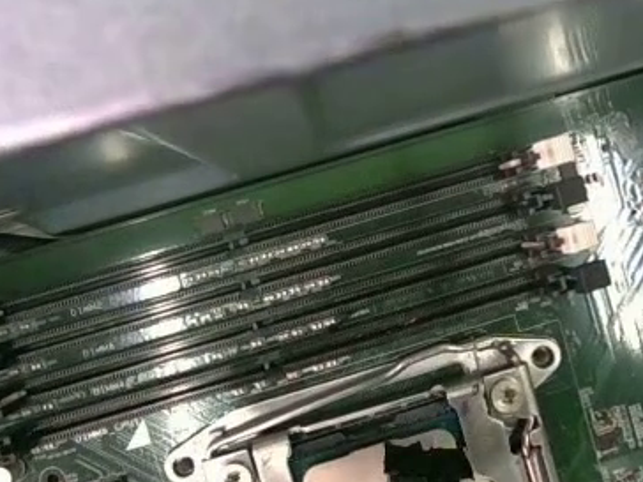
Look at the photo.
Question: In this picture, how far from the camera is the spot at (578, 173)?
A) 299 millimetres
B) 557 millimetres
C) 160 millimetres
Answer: C

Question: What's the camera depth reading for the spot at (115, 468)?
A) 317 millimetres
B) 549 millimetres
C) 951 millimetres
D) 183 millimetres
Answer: D

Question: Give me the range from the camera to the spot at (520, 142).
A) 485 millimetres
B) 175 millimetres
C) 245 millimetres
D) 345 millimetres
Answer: B

